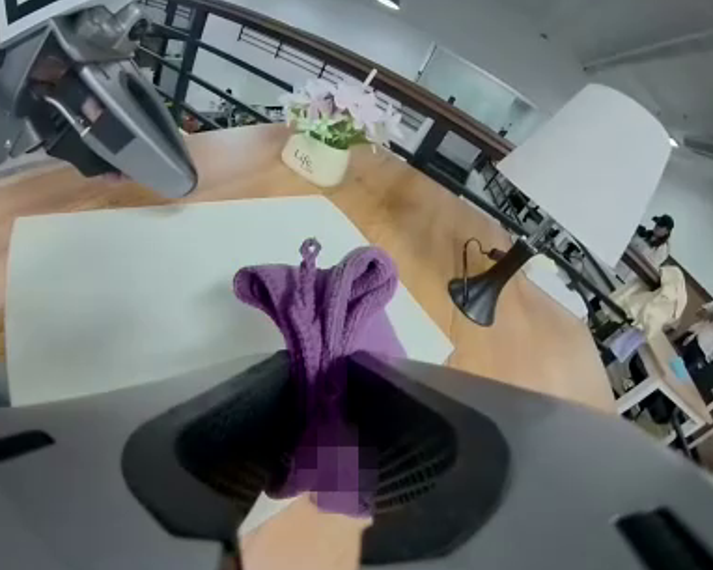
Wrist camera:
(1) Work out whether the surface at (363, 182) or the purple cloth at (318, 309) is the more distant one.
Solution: I'd go with the surface at (363, 182).
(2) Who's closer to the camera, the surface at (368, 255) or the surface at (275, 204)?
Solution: The surface at (368, 255) sits closer.
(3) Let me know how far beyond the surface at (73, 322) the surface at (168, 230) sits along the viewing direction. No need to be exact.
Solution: Approximately 77 mm.
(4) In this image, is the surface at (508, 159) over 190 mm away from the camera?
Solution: yes
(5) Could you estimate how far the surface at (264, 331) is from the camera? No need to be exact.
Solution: About 195 mm.
